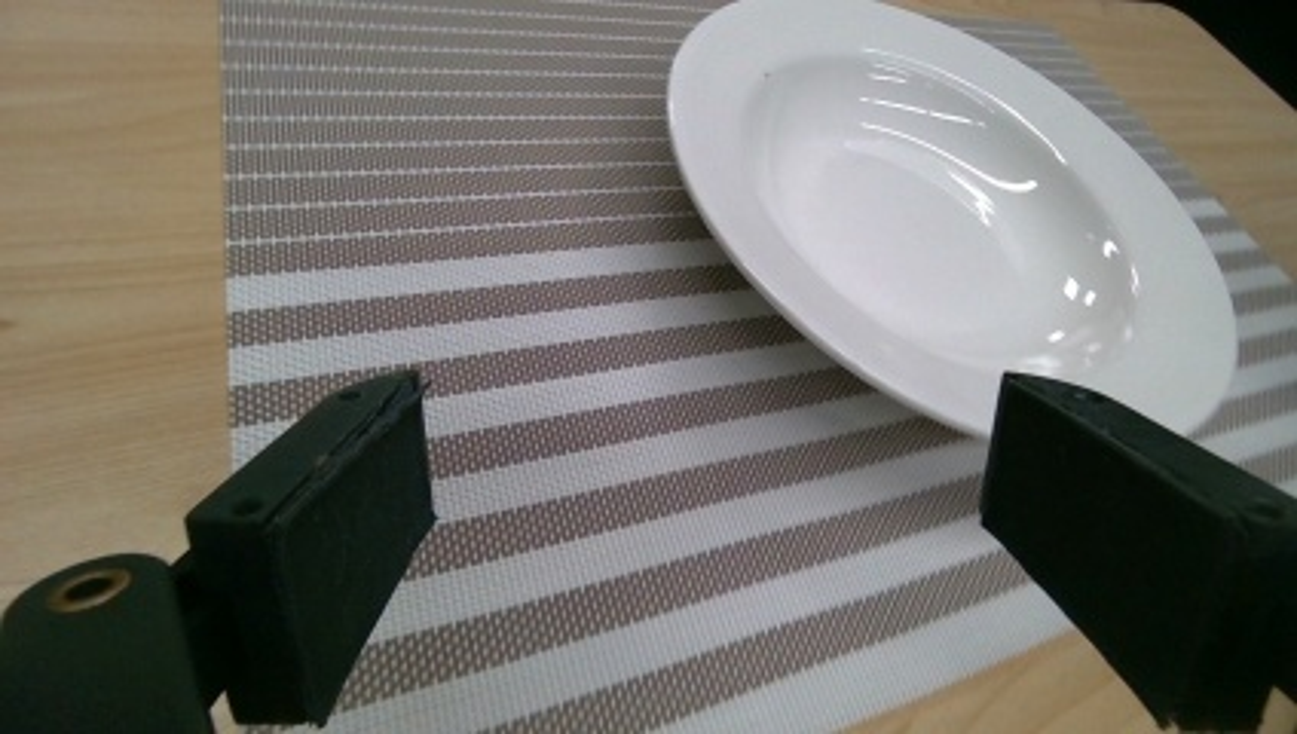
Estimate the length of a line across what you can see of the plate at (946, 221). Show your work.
Real size ≈ 20.0 cm
Opposite edges: (684, 48), (1216, 403)
Size in pixels = √((1216 − 684)² + (403 − 48)²) = 640 px
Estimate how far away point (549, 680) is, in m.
0.143
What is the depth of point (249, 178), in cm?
19.0
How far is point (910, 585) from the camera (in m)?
0.182
